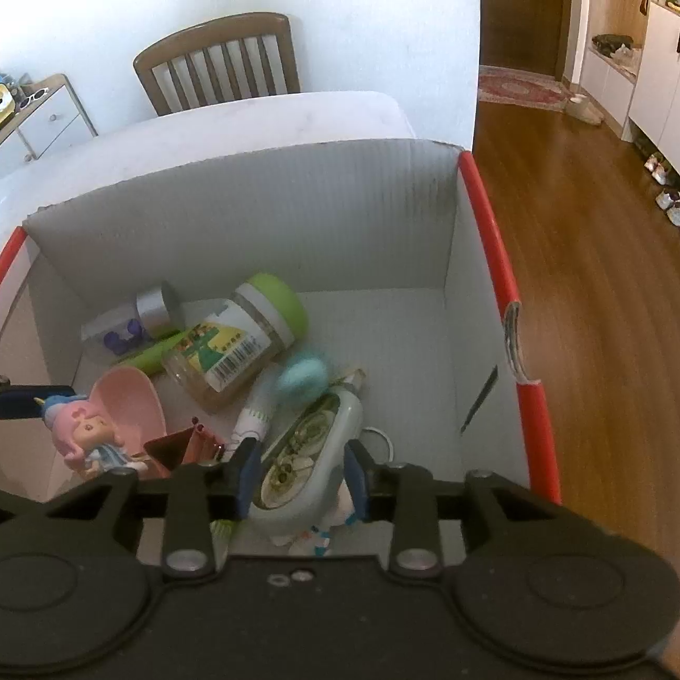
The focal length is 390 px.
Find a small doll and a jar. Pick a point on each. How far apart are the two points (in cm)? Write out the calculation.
Small doll: pixel (89, 442), depth: about 16.3 cm
Jar: pixel (220, 355), depth: about 20.3 cm
Difference across the image: about 7.1 cm
Depth difference = 20.3 - 16.3 = 4.0 cm
Straight-line distance = sqrt(difference across the image^2 + depth difference^2) = sqrt(7.1^2 + 4.0^2) = 8.1 cm
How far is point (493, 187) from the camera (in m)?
1.35
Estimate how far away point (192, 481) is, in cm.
8.7
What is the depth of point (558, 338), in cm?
100.9
